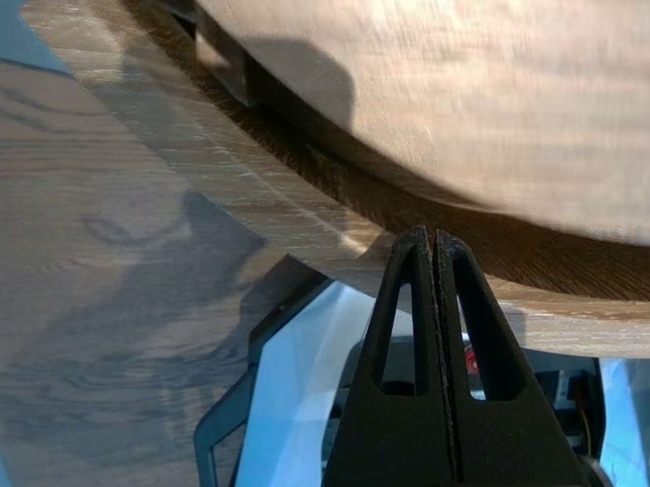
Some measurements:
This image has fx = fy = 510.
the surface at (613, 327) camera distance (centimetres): 13.9
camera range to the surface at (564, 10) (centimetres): 12.2
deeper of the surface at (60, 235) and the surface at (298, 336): surface at (60, 235)
